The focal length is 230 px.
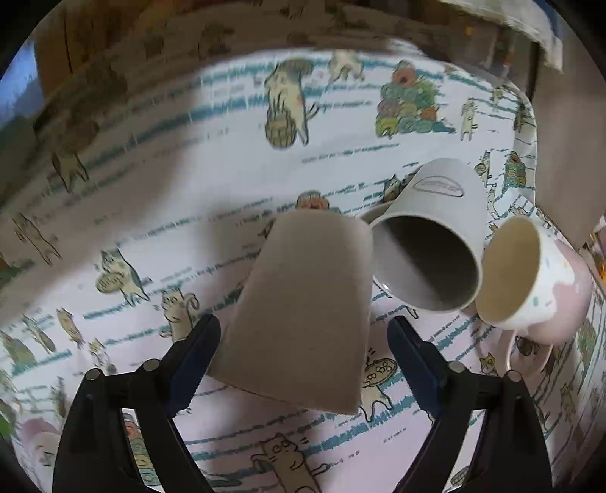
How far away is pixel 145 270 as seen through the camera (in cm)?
14.2

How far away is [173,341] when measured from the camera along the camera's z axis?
0.150 m

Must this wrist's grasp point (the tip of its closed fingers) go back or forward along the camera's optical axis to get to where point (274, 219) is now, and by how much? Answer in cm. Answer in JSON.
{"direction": "forward", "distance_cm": 3.5}

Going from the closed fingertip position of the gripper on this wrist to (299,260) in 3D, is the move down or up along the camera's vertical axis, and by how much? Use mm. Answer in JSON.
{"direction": "up", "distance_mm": 31}

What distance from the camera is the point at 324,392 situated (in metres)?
0.073

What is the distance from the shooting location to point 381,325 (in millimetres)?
153

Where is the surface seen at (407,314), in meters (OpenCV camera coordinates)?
(0.078, 0.045, 0.156)

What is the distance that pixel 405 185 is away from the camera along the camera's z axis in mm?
192

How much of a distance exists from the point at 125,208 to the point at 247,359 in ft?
0.370

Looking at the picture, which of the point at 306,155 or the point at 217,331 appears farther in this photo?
the point at 306,155

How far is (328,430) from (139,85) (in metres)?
0.221

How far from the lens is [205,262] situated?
0.161 meters

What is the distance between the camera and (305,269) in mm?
108

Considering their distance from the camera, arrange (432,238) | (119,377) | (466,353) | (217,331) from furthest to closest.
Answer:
(432,238), (466,353), (217,331), (119,377)

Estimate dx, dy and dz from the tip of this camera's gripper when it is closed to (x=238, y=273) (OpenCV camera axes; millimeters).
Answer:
(-49, -19, 43)

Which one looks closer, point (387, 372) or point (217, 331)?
point (217, 331)

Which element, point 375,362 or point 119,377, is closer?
point 119,377

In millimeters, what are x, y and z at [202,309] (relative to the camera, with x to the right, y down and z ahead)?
(-77, 43, 165)

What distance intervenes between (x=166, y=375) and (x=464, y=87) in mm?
295

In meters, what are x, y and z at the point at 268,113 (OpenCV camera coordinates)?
(-0.018, -0.078, 0.113)

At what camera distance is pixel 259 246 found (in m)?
0.174

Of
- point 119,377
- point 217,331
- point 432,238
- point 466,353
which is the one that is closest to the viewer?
point 119,377

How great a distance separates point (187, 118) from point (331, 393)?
14.2 cm

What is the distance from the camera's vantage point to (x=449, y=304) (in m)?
0.135

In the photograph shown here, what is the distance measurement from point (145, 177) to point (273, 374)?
0.120m

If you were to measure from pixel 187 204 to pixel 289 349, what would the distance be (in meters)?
0.103

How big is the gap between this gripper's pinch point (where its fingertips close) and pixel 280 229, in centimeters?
5.0
